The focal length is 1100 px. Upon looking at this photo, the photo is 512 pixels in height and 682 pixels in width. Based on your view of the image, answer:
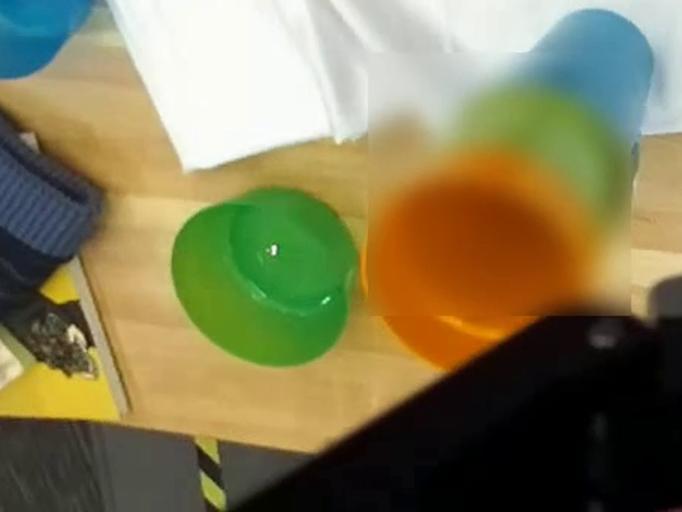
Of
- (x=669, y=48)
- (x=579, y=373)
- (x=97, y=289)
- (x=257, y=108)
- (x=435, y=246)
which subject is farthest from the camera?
(x=97, y=289)

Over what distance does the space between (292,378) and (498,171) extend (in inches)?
16.46

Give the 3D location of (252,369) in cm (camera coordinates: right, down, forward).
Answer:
(-5.8, 7.7, 80.9)

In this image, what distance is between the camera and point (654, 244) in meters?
0.642

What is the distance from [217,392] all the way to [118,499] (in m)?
1.708

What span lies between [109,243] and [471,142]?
16.54 inches

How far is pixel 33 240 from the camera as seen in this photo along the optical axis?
0.760 m

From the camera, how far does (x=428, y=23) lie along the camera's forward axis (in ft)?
2.045

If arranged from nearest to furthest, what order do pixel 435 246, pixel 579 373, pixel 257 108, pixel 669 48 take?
pixel 579 373 < pixel 435 246 < pixel 669 48 < pixel 257 108

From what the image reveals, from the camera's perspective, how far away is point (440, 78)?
0.627m

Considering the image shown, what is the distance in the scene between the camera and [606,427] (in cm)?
11.4

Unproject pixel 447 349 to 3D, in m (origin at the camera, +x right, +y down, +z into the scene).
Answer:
(0.042, 0.036, 0.433)

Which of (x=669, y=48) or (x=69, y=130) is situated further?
(x=69, y=130)

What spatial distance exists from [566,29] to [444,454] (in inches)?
19.53

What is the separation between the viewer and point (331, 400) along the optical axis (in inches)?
31.37

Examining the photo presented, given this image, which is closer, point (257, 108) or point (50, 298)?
point (257, 108)

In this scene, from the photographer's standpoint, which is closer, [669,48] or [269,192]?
[669,48]

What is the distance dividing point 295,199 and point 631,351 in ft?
1.983

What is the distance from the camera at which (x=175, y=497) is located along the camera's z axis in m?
2.390

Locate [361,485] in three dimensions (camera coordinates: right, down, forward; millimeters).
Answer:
(2, 20, 98)

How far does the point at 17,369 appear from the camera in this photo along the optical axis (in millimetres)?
864

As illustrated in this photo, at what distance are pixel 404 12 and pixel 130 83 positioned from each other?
0.194 m

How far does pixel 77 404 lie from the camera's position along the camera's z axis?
2.850 feet
